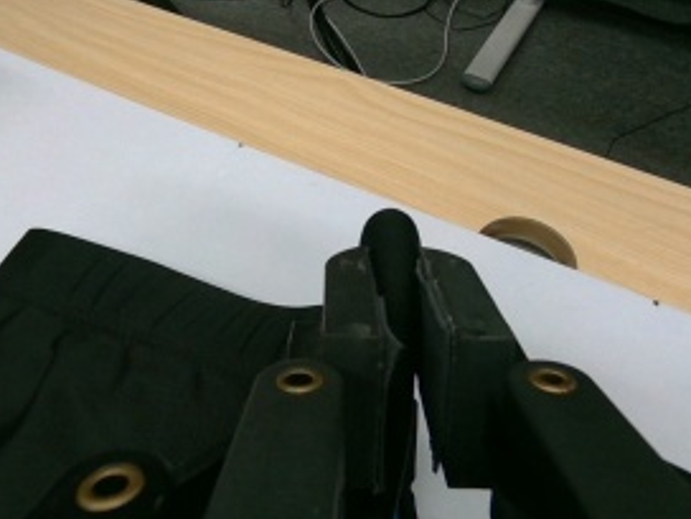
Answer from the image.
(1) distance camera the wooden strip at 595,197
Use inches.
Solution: 11.2 inches or so.
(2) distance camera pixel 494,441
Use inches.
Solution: 3.0 inches or so.
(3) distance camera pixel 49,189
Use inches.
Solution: 10.2 inches or so.
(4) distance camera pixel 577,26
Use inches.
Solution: 55.0 inches or so.
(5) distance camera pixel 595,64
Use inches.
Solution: 51.7 inches or so.
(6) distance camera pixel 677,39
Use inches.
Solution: 53.9 inches or so.
